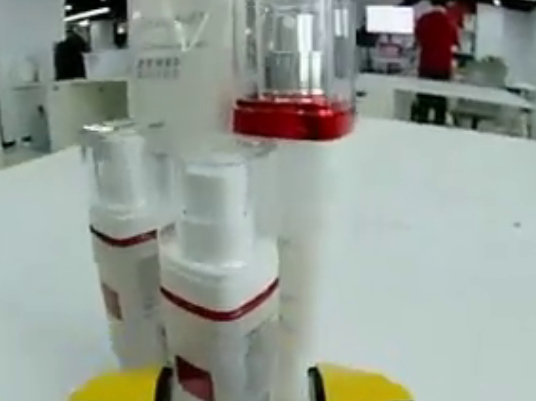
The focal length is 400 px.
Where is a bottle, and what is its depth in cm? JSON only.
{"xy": [216, 263], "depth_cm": 9.9}
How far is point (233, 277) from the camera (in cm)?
9.8
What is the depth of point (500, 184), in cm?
46.1
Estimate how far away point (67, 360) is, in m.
0.190
